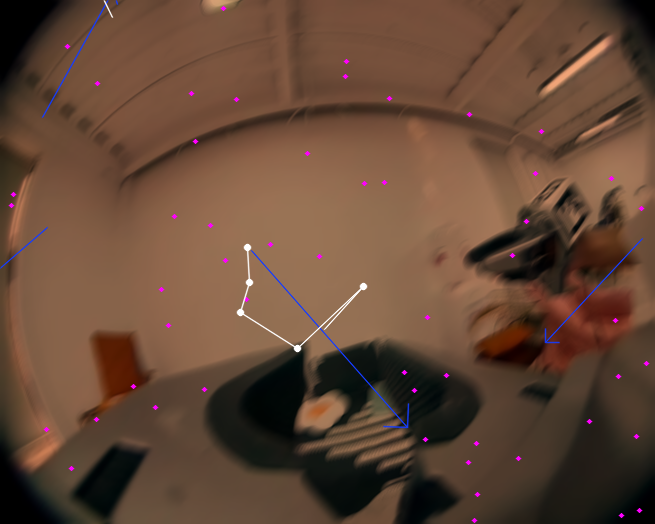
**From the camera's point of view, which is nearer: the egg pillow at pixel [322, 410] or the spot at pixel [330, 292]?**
the egg pillow at pixel [322, 410]

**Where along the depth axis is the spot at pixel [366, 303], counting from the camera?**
117.7 centimeters

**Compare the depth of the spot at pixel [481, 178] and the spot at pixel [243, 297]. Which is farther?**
the spot at pixel [481, 178]

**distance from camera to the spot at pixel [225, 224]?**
118.1 centimeters

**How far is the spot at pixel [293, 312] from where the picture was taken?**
114.1 centimeters

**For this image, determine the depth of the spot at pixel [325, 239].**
121.2 centimeters

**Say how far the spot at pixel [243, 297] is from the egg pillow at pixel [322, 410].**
90.0 centimeters

